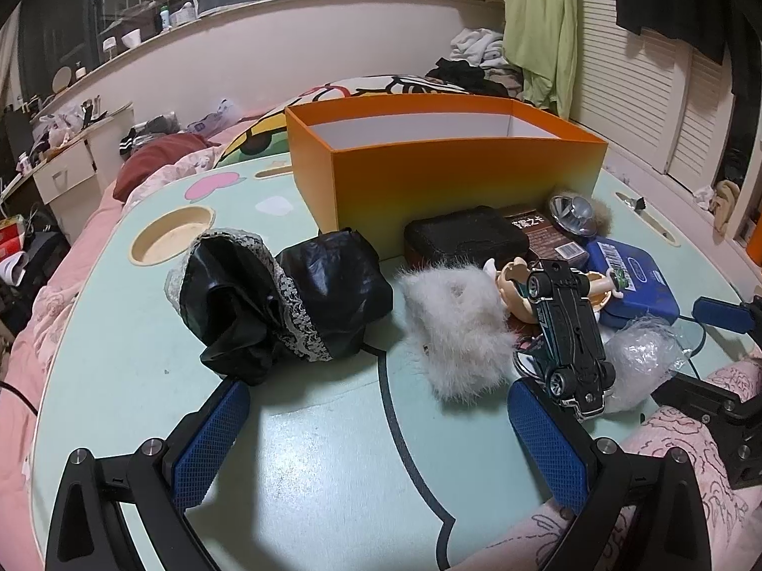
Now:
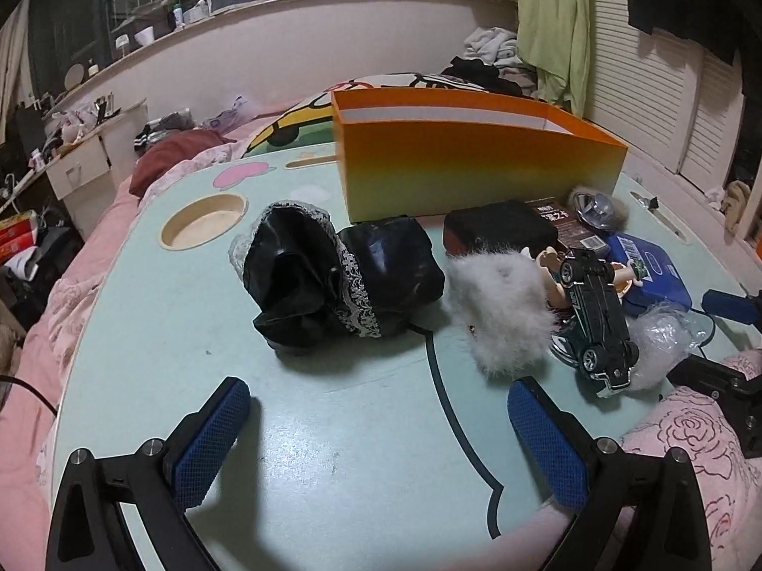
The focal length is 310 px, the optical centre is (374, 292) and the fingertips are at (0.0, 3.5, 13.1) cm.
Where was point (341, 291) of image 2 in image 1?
[283, 318]
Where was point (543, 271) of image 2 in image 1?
[507, 285]
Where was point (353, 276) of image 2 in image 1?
[293, 301]
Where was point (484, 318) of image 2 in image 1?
[433, 341]
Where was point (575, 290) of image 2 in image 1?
[542, 307]
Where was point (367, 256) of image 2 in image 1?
[307, 277]
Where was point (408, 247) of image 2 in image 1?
[349, 264]
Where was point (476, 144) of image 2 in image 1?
[441, 152]
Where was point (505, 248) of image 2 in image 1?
[462, 262]
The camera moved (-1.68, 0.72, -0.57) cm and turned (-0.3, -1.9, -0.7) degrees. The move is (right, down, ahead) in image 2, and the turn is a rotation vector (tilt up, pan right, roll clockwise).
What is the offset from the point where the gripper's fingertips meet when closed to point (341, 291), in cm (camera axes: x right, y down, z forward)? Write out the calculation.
In image 1: (283, 318)
Lens distortion: small
Without the rotation = (283, 318) rotated by (0.3, 1.9, 0.7) degrees = (294, 315)
Shift in x = 294 − 341 = -47 px
Pixels from centre = 294 − 374 = -80 px
Depth = (focal length × move right − pixels from centre × move ahead) ÷ shift = (310 × (-1.68) − (-80) × (-0.57)) ÷ (-47) = (-520.8 − 45.6) ÷ (-47) = -566.4 ÷ (-47) = 12.1 cm
Right of the camera = (x − centre x) × depth ÷ focal length = (341 − 374) × 12.1 ÷ 310 = -1.3 cm
Down from the camera = (y − centre y) × depth ÷ focal length = (291 − 292) × 12.1 ÷ 310 = 0.0 cm
Offset = (right, down, depth) − fingertips = (-1.3, 0.0, 12.1) − (0.0, 3.5, 13.1) = (-1.3, -3.5, -1.0) cm
Would closing now pinch that exact spot? no
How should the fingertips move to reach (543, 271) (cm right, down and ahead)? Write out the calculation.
In image 1: (507, 285)
Lens distortion: too large to triangulate
Depth ≈ 12.8 cm
Right of the camera ≈ 7.8 cm
Down from the camera ≈ -1.0 cm
Offset = (right, down, depth) − fingertips = (7.8, -1.0, 12.8) − (0.0, 3.5, 13.1) = (7.8, -4.5, -0.3) cm
Would closing now pinch that exact spot? no
